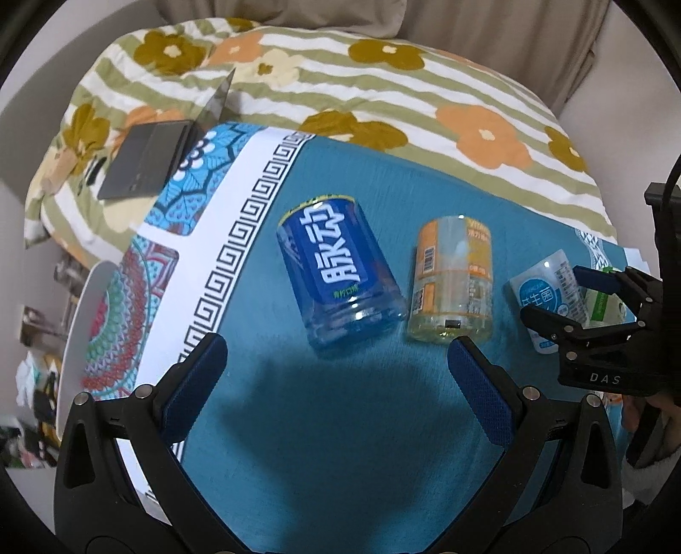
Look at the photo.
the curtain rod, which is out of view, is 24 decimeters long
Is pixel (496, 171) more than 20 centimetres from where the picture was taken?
Yes
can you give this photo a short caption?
gripper facing drinks on a table
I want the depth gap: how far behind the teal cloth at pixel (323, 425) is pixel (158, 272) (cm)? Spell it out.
Three centimetres
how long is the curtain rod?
24 decimeters
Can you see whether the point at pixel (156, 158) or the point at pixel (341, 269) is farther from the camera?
The point at pixel (156, 158)
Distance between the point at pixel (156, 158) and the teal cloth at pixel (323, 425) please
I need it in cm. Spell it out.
Sixty-two centimetres
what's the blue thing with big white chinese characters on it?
it's a plastic drink bottle with a blue label.
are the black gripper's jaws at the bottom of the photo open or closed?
open
